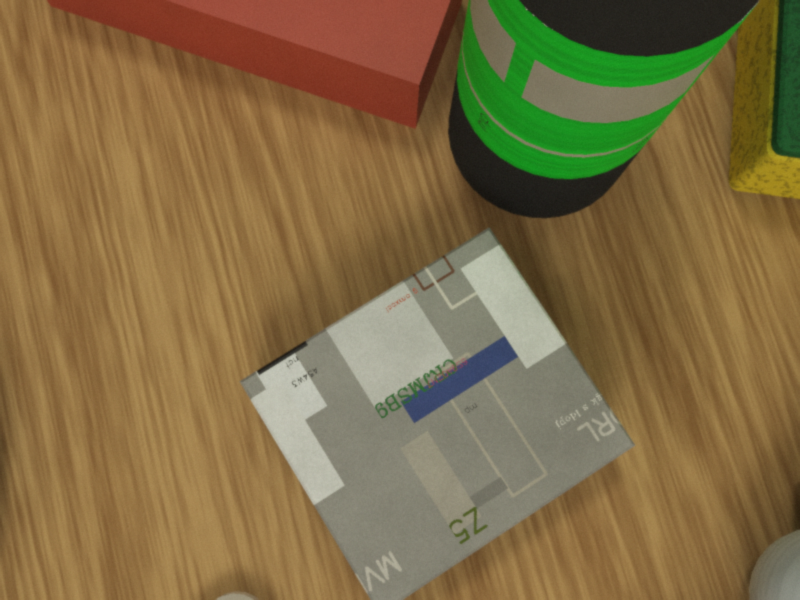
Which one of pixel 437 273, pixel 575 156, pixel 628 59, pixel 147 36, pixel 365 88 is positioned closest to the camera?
pixel 628 59

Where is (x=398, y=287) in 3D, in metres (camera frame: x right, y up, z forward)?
(0.000, 0.004, 0.255)

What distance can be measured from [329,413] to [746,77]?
169mm

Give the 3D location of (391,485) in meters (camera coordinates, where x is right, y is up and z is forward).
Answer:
(-0.002, -0.051, 0.244)

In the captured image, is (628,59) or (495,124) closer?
(628,59)

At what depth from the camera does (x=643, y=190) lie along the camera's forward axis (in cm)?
29.1

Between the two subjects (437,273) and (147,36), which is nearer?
(437,273)

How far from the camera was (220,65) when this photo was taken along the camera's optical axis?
297 mm

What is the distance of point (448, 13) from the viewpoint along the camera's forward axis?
27.2 cm

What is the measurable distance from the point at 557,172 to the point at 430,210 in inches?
2.19

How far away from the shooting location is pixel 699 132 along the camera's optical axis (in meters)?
0.295

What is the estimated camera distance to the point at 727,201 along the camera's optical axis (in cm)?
29.1

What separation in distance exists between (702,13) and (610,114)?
0.045m

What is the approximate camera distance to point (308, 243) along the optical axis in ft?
0.939

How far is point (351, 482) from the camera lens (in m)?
0.244

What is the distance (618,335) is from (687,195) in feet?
0.171

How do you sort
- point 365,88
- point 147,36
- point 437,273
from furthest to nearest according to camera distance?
point 147,36 > point 365,88 > point 437,273

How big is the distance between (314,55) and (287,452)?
0.116m

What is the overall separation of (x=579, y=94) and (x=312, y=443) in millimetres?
117

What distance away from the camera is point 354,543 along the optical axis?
0.242 meters

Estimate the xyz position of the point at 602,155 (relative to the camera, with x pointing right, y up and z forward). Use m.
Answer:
(0.052, 0.037, 0.233)

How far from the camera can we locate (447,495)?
0.244m
